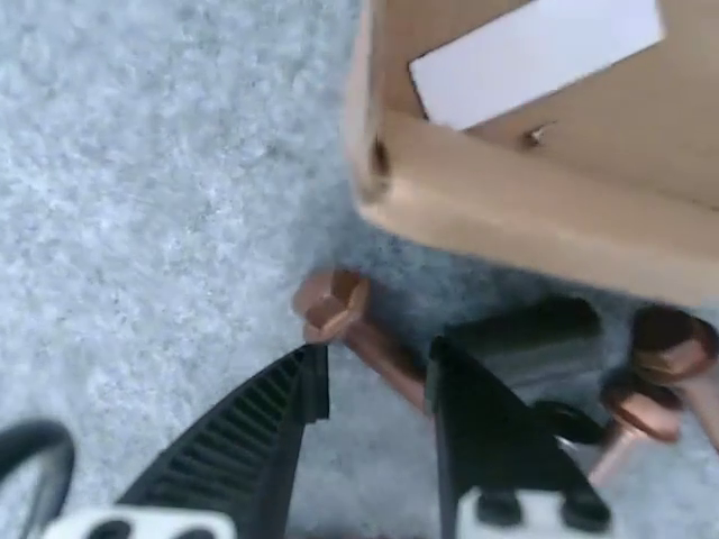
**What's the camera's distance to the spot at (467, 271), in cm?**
12.6 centimeters

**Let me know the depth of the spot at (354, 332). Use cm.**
11.9 centimeters

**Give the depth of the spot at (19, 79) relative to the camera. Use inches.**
4.1 inches

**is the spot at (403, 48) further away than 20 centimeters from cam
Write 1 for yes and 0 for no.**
0

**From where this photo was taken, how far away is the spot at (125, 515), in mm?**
73 millimeters

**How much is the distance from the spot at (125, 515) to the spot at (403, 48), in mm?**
97 millimeters

